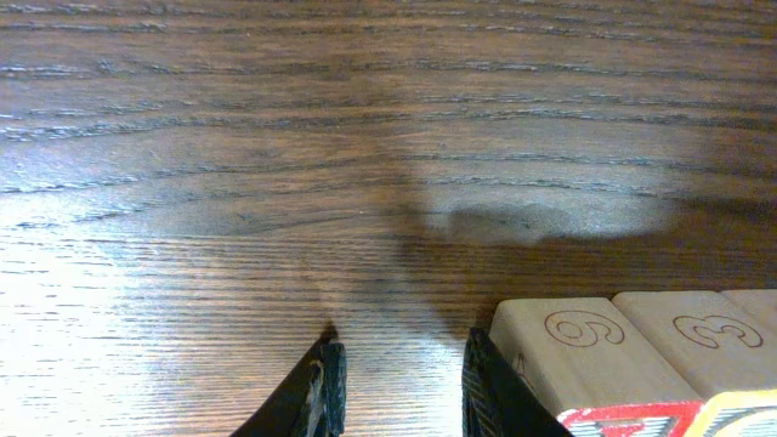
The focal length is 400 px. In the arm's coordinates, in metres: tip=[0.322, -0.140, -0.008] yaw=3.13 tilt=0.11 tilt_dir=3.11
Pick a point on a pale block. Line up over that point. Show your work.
Pale block: at (756, 301)
Going straight down, the gripper lands at: (383, 346)
Offset right in the picture ≈ 0.095 m
Offset up in the picture ≈ 0.010 m
Picture right, in the arm's axes = (cos(yaw), sin(yaw)) = (cos(3.13), sin(3.13)) = (-1.000, 0.012)
Picture up, in the arm's axes = (-sin(yaw), cos(yaw)) = (-0.012, -1.000)
Move = offset right × picture right + offset up × picture up = 0.095 × (-1.000, 0.012) + 0.010 × (-0.012, -1.000) = (-0.095, -0.009) m
Goal = tip + move = (0.322, -0.140) + (-0.095, -0.009) = (0.227, -0.149) m
Length of the move = √((-0.095)² + (-0.009)²) = 0.095 m
Lined up before the move (within 0.02 m)? 0.095 ≥ 0.02, so no
